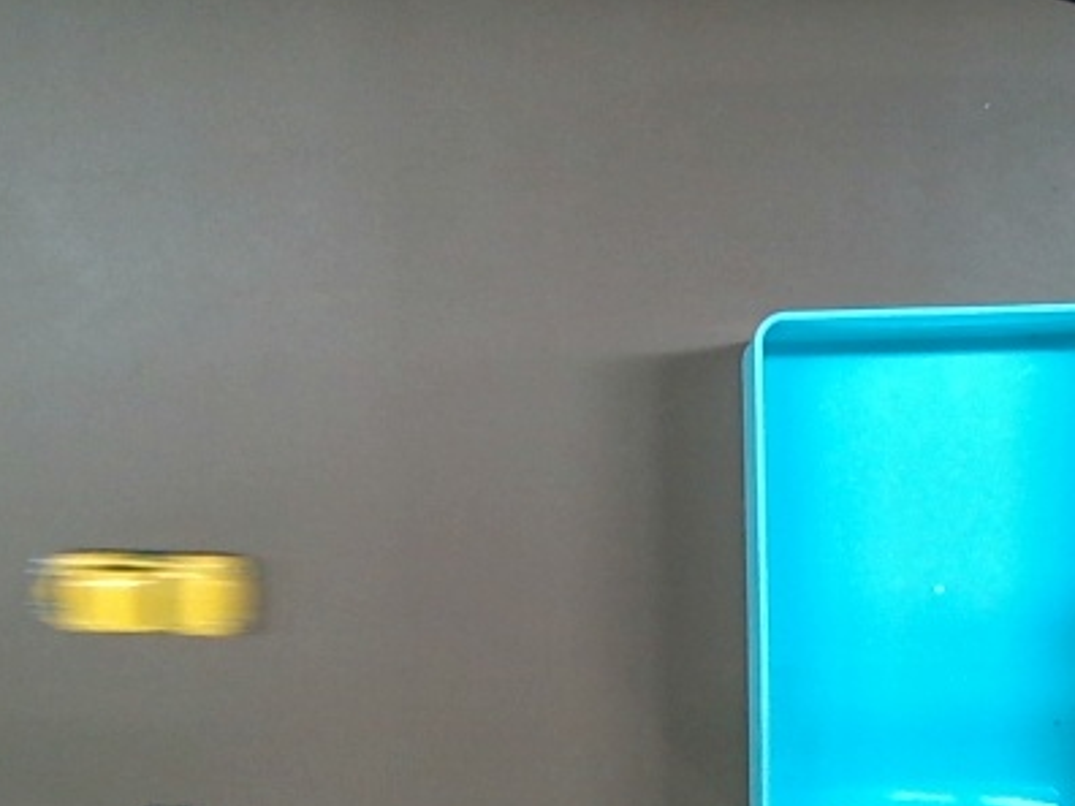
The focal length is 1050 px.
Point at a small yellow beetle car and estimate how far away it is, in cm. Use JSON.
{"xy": [169, 592], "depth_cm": 61.6}
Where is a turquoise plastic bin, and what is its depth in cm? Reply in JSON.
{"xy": [1000, 492], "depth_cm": 61.5}
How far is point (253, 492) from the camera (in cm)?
61.3
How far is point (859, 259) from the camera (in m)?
0.605
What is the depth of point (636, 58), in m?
0.597
